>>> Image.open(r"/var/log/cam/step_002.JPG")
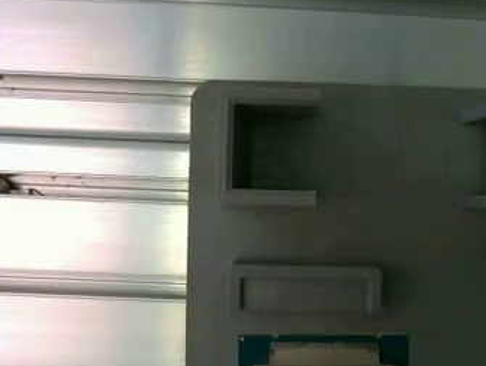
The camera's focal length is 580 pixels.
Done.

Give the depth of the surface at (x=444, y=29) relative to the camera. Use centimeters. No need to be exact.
That's 23 cm.
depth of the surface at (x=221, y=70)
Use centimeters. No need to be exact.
It's 23 cm away.
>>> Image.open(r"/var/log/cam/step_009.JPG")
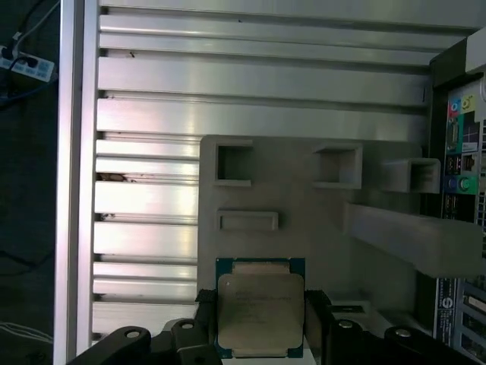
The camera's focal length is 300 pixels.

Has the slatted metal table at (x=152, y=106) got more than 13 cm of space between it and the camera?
Yes
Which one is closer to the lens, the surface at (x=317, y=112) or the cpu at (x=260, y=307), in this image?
The cpu at (x=260, y=307) is closer to the camera.
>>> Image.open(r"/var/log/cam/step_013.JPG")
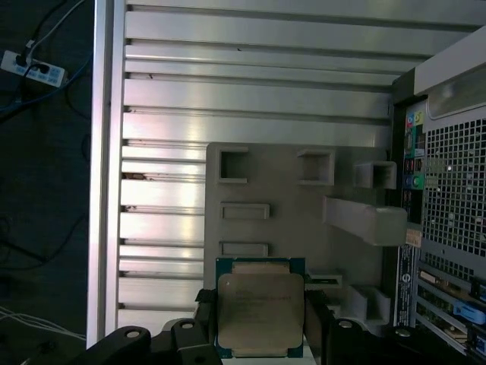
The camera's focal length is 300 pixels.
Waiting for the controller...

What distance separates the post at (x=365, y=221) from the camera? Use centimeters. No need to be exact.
23 cm.
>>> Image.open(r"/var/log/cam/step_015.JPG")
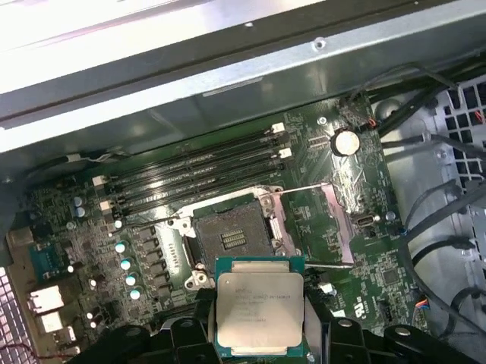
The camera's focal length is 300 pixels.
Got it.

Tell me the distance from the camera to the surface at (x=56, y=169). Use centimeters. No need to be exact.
The depth is 22 cm.
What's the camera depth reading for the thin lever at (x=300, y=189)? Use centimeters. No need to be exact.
It's about 26 cm away.
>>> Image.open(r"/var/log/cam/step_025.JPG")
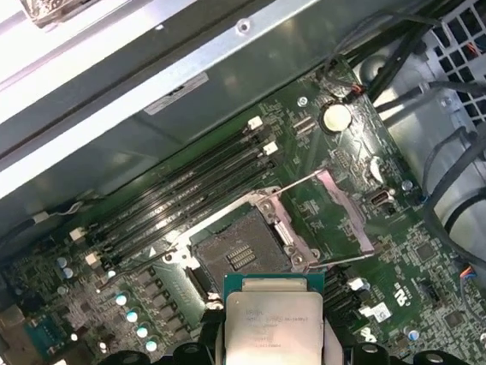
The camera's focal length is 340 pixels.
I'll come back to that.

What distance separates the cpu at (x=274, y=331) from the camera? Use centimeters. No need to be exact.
I'd say 14 cm.
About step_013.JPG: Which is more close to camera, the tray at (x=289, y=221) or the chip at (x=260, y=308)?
That's the chip.
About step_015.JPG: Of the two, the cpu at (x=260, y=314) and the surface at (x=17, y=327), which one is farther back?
The surface at (x=17, y=327) lies farther out.
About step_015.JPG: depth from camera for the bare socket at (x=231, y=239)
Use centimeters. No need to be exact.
Looks like 26 cm.
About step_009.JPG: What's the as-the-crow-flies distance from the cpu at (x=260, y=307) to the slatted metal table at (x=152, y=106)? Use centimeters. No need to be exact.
It comes to 22 cm.
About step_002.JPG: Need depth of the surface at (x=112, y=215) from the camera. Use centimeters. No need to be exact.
I'd estimate 24 cm.
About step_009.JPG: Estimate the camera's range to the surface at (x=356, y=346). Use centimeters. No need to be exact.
Roughly 10 cm.
